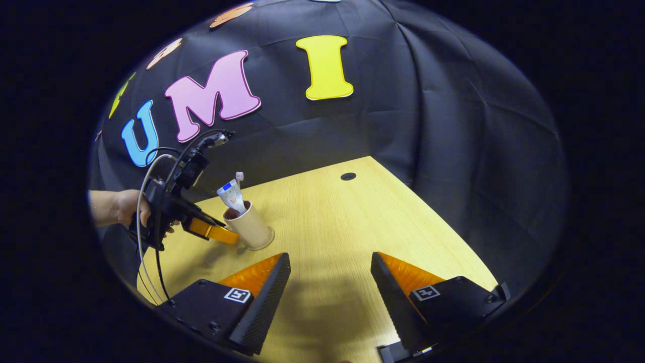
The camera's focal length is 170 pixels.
Operator: If you measured straight from pixel (328,104) to the cup at pixel (250,229) with a ruler, what would you get?
[1] 476 mm
[2] 302 mm
Robot: [1]
Operator: Please estimate how far pixel (367,286) lies from the round coaster at pixel (266,244).
[1] 244 mm
[2] 170 mm
Robot: [1]
Operator: Which of pixel (367,286) and the round coaster at pixel (266,244) is at the front, depth-wise?
[1] pixel (367,286)
[2] the round coaster at pixel (266,244)
Robot: [1]
Operator: How far into the scene is pixel (435,195), counting from the camera?
[1] 324 mm
[2] 126 mm
[3] 520 mm
[4] 203 mm
Robot: [3]
Operator: What's the distance between pixel (295,271) and pixel (357,249)?
[1] 34 mm
[2] 247 mm
[3] 66 mm
[4] 127 mm
Robot: [4]
